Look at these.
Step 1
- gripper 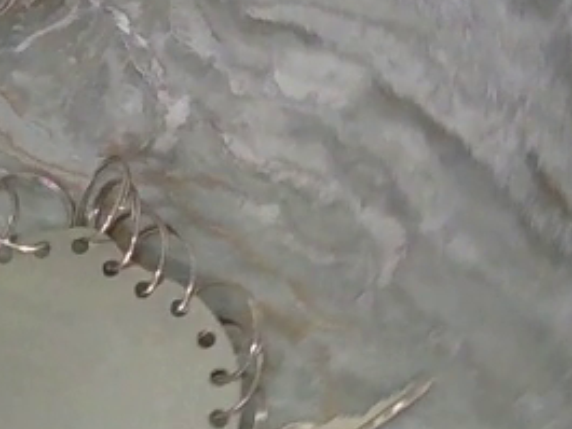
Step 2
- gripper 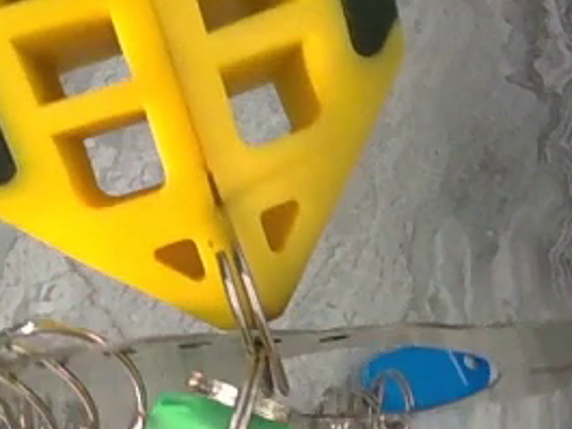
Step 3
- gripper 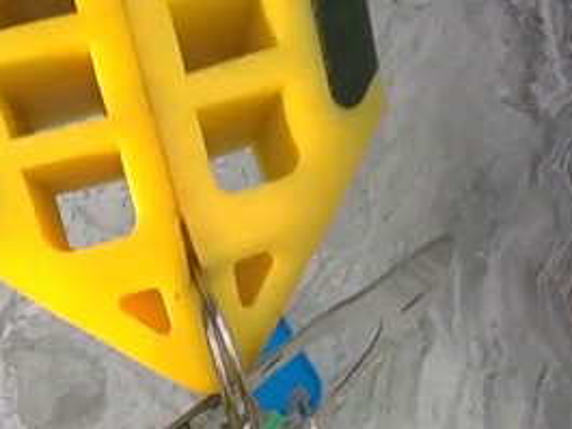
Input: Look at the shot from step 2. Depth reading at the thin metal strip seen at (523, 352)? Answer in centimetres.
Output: Roughly 29.6 cm.
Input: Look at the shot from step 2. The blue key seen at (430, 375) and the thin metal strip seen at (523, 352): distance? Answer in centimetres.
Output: Roughly 3.9 cm.
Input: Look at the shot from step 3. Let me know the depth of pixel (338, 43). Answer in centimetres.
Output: Roughly 9.2 cm.
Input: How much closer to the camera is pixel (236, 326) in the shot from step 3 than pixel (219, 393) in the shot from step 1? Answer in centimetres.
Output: 9.7 cm.
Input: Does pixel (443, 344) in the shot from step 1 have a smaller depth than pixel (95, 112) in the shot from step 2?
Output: No.
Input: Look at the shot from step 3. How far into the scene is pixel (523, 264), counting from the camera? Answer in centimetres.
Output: Roughly 31.8 cm.
